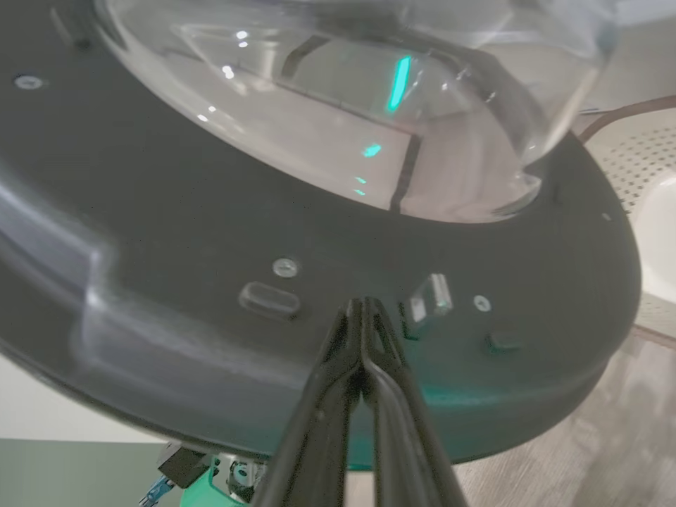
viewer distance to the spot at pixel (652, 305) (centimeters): 43.2
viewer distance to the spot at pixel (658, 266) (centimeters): 45.5
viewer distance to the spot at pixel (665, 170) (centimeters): 45.0
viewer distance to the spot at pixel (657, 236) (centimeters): 46.8
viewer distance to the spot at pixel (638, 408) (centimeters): 43.2
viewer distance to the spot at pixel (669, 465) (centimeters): 37.8
